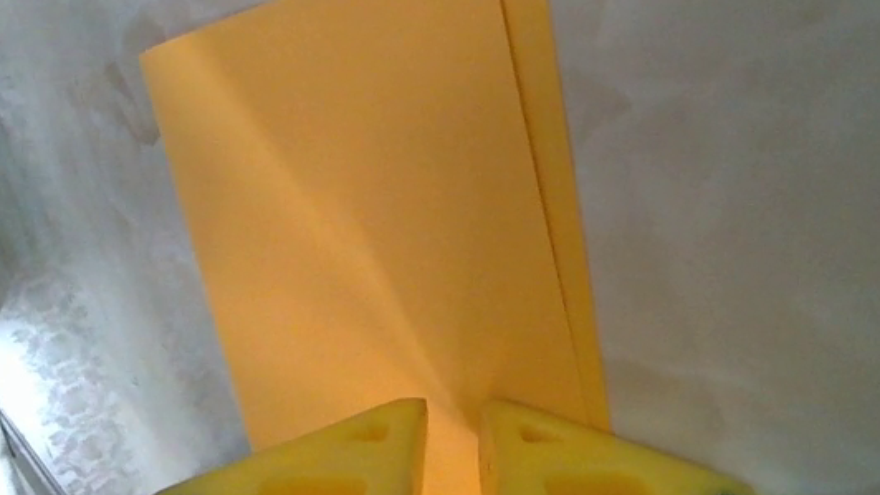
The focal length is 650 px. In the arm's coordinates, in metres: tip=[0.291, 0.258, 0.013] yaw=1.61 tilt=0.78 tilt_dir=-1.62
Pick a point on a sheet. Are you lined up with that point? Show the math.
Sheet: at (358, 212)
Spot straight below the gripper: (471, 424)
Error right in the picture ≈ -0.022 m
Error up in the picture ≈ 0.027 m
Picture right, in the arm's axes = (cos(yaw), sin(yaw)) = (cos(1.61), sin(1.61)) = (-0.039, 0.999)
Picture up, in the arm's axes = (-sin(yaw), cos(yaw)) = (-0.999, -0.039)
Move = error right × picture right + error up × picture up = -0.022 × (-0.039, 0.999) + 0.027 × (-0.999, -0.039) = (-0.026, -0.023) m
Goal = tip + move = (0.291, 0.258) + (-0.026, -0.023) = (0.265, 0.235) m
Distance to move = √((-0.026)² + (-0.023)²) = 0.035 m
Lined up (within 0.02 m)? 0.035 ≥ 0.02, so no
